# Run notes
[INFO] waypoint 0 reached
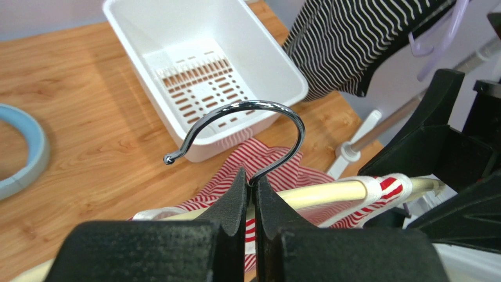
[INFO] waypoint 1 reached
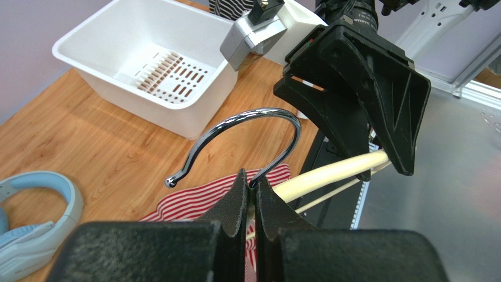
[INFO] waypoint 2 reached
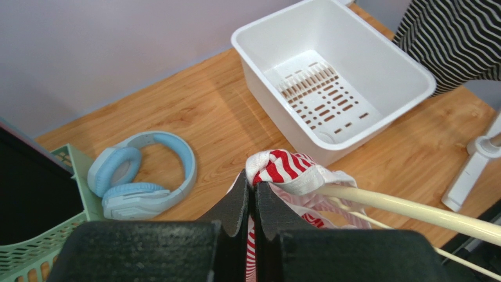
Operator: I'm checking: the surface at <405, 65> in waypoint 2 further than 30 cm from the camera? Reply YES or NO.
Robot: YES
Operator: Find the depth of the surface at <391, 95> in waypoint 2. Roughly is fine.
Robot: 55 cm
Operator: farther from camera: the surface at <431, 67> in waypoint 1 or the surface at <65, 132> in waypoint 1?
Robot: the surface at <431, 67> in waypoint 1
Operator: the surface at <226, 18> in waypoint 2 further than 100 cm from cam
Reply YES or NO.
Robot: NO
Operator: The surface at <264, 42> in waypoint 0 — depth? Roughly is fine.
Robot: 54 cm
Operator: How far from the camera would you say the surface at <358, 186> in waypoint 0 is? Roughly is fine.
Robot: 17 cm
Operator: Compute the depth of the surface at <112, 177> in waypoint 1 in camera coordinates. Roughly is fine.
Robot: 56 cm
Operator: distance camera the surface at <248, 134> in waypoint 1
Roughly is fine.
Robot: 64 cm
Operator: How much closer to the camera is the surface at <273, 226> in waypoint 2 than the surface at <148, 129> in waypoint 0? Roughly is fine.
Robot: 48 cm
